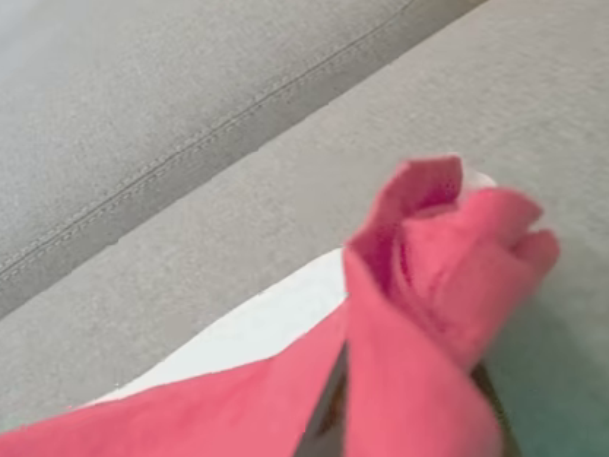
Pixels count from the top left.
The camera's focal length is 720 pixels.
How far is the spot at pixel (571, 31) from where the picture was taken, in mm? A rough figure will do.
The camera is separated from the spot at pixel (571, 31) by 271mm.

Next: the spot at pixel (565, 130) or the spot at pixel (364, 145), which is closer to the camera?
In the comparison between the spot at pixel (565, 130) and the spot at pixel (364, 145), the closer to the camera is the spot at pixel (565, 130).

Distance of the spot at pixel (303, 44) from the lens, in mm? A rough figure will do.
The estimated depth of the spot at pixel (303, 44) from the camera is 488mm.

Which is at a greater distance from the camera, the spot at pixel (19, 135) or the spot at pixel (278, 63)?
Between the spot at pixel (19, 135) and the spot at pixel (278, 63), the object deeper in the scene is the spot at pixel (19, 135).

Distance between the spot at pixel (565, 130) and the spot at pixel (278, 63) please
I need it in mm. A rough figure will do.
Taking depth into account, the spot at pixel (565, 130) and the spot at pixel (278, 63) are 296mm apart.

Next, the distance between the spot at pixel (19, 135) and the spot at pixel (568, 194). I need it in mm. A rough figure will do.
The actual distance between the spot at pixel (19, 135) and the spot at pixel (568, 194) is close to 465mm.

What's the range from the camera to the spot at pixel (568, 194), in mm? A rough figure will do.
The photo places the spot at pixel (568, 194) at a depth of 194mm.

